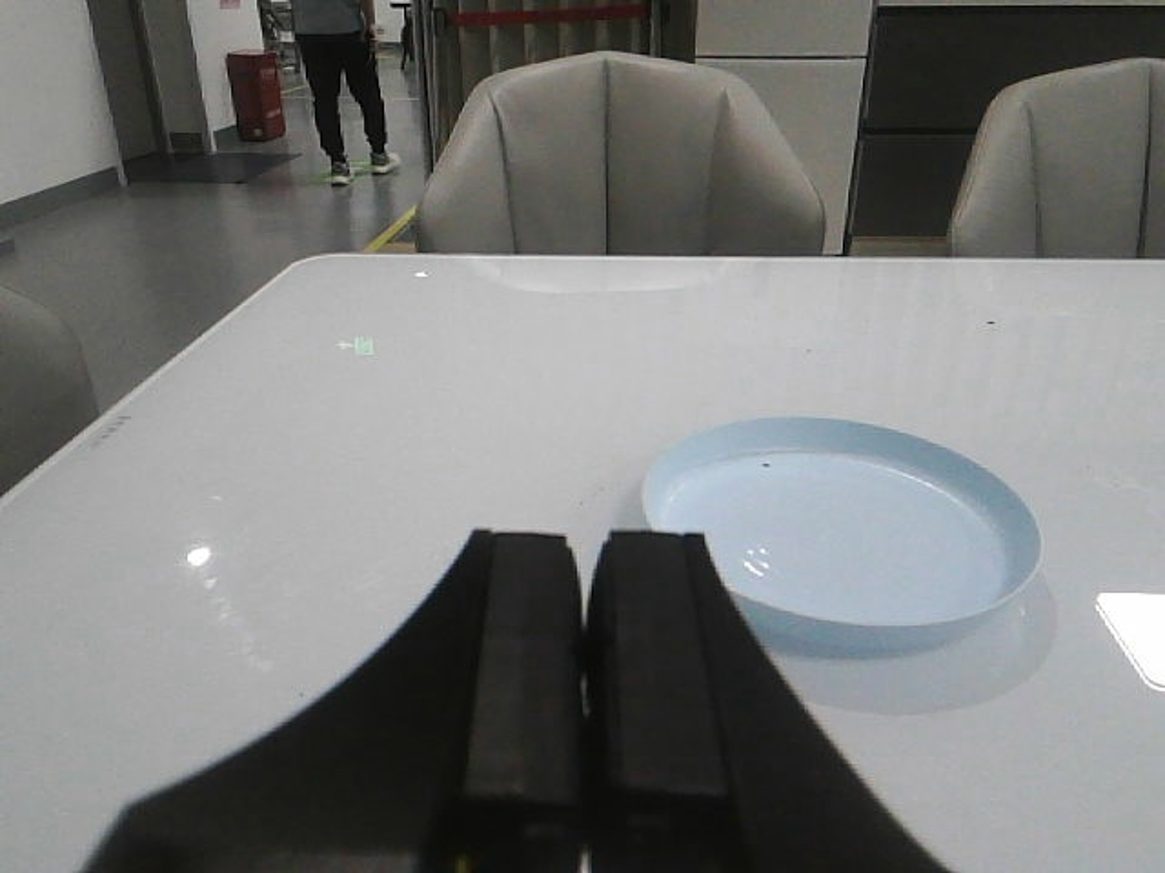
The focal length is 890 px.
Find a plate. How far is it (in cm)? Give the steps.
Location: (863, 535)
Endpoints: (643, 494), (1032, 571)
Span in the image = sqrt((1032 - 643)**2 + (571 - 494)**2) = 397 px
Physical span ~ 18.3 cm
Distance = focal length * physical span / span in the image = 890 * 18.3 / 397 = 41.0 cm
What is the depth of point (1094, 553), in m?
0.43
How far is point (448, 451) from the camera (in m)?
0.53
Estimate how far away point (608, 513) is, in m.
0.47
